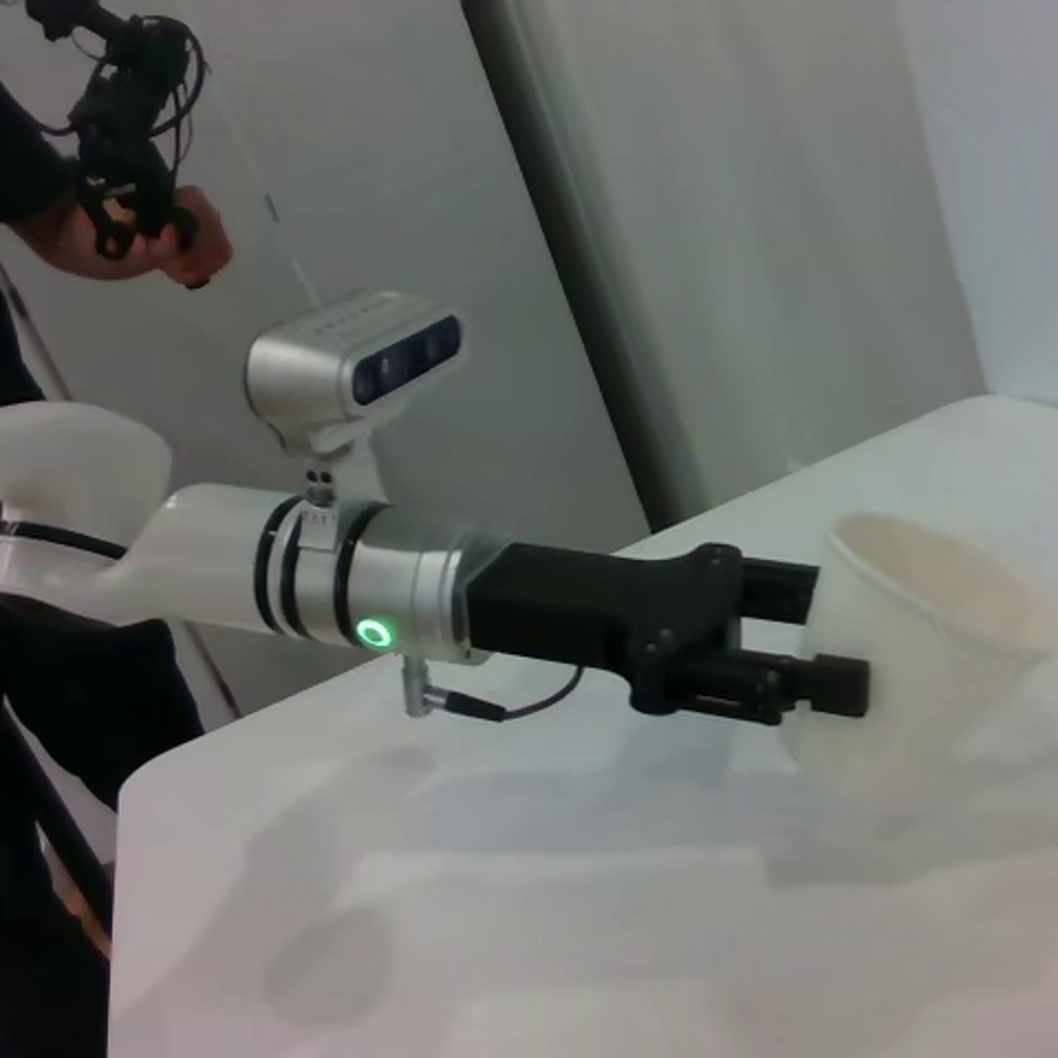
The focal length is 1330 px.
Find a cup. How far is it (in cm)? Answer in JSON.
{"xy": [957, 666], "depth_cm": 42.6}
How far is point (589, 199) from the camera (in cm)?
217.9
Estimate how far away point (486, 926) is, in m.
0.53
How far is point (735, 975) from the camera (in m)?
0.46
